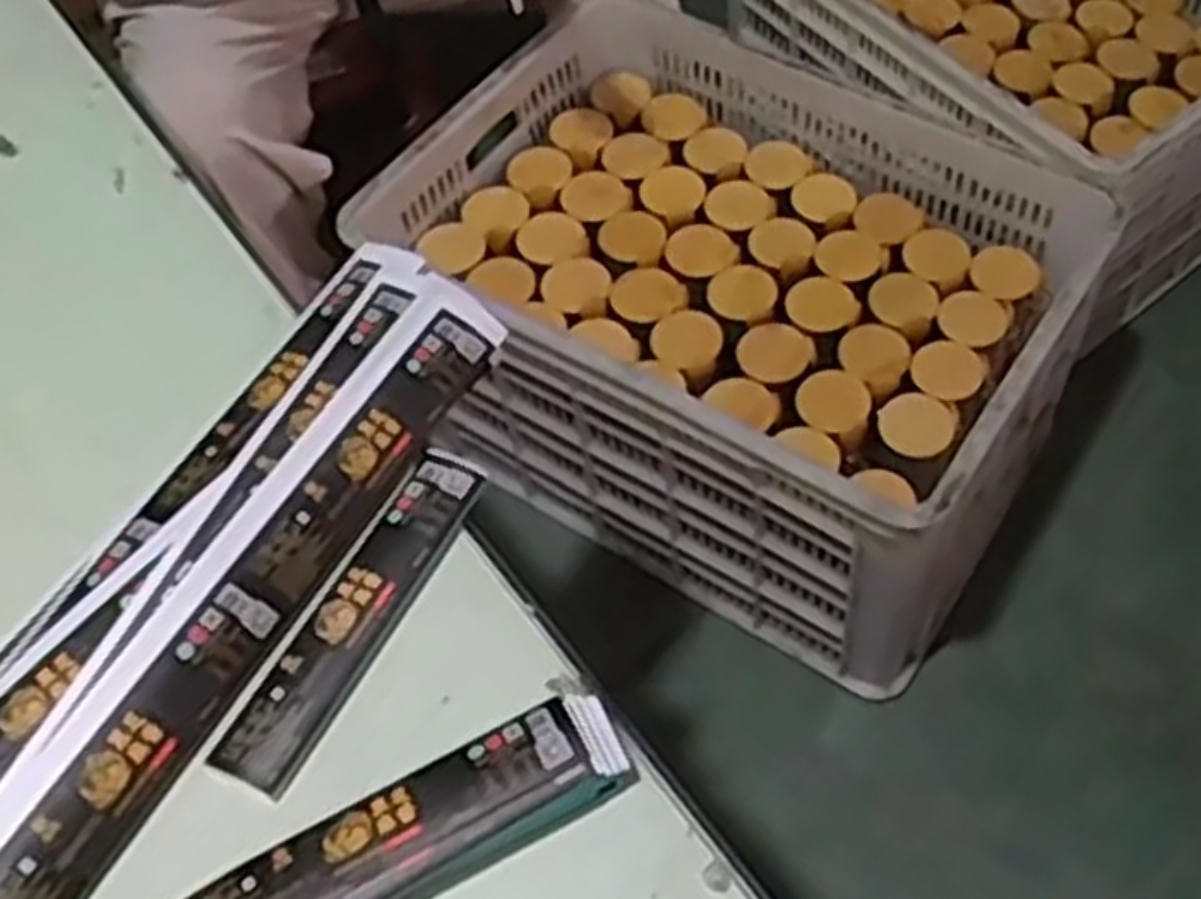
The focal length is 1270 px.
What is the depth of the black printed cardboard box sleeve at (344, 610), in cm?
62.8
